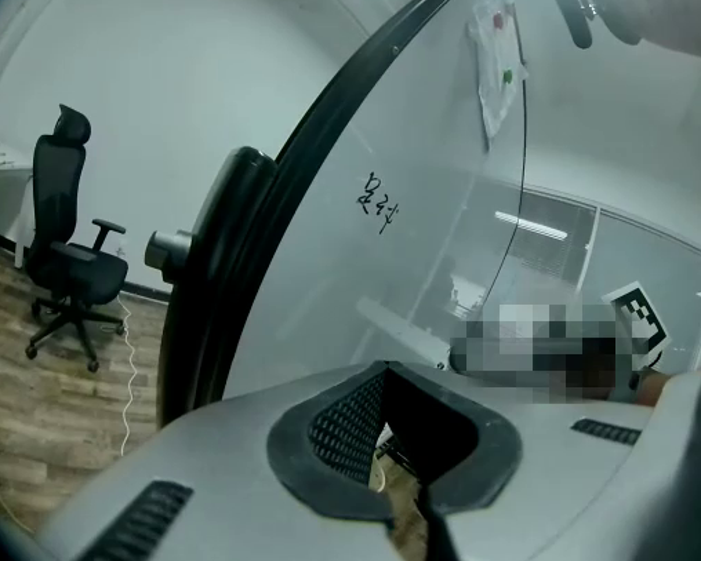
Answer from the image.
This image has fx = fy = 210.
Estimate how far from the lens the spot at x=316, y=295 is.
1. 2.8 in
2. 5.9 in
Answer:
2.
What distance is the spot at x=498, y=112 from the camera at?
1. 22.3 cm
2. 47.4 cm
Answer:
1.
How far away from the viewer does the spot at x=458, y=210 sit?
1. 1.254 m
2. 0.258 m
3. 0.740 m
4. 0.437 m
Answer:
2.
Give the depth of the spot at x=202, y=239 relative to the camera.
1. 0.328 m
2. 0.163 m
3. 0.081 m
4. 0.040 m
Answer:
3.
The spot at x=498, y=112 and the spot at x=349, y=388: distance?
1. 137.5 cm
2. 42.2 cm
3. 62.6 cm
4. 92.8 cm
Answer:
2.
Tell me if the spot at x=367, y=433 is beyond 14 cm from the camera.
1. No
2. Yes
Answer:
1.
